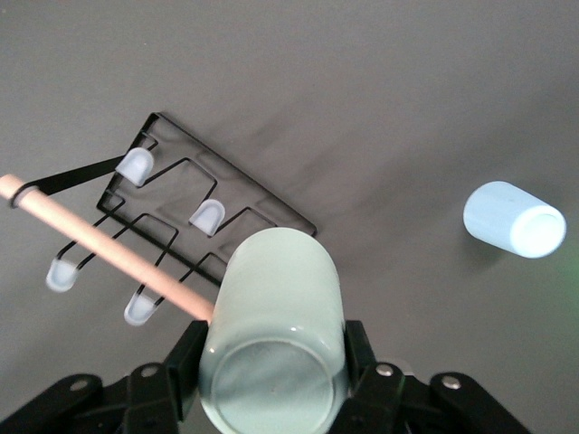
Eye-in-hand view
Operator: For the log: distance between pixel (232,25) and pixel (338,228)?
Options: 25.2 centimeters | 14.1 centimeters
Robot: 25.2 centimeters
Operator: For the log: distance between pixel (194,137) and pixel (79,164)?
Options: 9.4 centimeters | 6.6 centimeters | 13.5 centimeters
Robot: 13.5 centimeters
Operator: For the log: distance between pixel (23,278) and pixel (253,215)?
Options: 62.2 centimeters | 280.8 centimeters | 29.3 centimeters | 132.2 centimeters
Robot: 29.3 centimeters
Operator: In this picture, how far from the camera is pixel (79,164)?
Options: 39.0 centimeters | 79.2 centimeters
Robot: 39.0 centimeters
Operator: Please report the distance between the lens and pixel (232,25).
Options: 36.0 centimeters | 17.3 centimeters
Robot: 36.0 centimeters
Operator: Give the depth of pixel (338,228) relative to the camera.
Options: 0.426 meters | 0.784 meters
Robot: 0.426 meters
